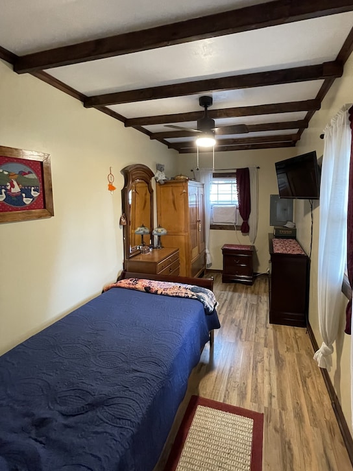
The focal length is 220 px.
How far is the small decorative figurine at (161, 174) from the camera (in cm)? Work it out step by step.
Endpoints: (160, 163), (160, 183)
Real size ~ 31.4 cm
Apparent size = 183 - 163 = 20 px
Depth = focal length * real size / apparent size = 220 * 31.4 / 20 = 345.4 cm
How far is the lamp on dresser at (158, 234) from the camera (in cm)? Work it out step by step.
Endpoints: (162, 226), (154, 247)
Real size ~ 32.2 cm
Apparent size = sqrt((162 - 154)**2 + (247 - 226)**2) = 22 px
Depth = focal length * real size / apparent size = 220 * 32.2 / 22 = 322.0 cm
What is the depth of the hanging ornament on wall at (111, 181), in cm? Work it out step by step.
Endpoints: (109, 167), (113, 192)
Real size ~ 29.7 cm
Apparent size = sqrt((113 - 109)**2 + (192 - 167)**2) = 25 px
Depth = focal length * real size / apparent size = 220 * 29.7 / 25 = 261.4 cm
